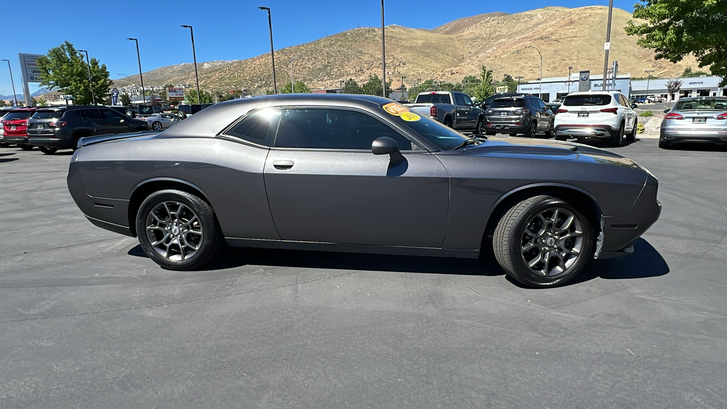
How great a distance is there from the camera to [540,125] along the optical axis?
17.7m

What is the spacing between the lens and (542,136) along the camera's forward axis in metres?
19.4

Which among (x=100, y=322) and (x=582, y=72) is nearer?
(x=100, y=322)

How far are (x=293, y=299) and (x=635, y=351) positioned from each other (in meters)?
2.28

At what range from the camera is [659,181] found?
783 centimetres

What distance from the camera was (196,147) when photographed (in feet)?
13.0

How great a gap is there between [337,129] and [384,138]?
0.51 meters

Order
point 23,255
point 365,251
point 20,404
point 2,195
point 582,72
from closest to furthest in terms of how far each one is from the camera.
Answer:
point 20,404
point 365,251
point 23,255
point 2,195
point 582,72

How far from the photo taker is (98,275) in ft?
13.5

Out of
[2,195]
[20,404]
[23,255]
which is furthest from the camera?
[2,195]

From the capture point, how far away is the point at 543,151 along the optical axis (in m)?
3.78

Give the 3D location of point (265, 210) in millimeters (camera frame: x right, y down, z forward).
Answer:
(-812, 49, 3818)

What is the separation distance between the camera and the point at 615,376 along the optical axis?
2.48 m

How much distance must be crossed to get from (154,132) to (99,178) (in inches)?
29.0

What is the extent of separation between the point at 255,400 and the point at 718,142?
531 inches

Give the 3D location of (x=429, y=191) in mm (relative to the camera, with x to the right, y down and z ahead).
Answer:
(500, -97, 3516)

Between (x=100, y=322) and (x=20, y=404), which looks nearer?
(x=20, y=404)

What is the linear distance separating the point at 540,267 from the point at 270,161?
7.61ft

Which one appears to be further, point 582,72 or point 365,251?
point 582,72

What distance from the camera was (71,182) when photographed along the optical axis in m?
4.32

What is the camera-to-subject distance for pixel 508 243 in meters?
3.52

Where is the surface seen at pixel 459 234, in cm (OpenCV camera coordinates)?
(74, 23, 359)

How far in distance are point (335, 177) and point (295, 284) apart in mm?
955
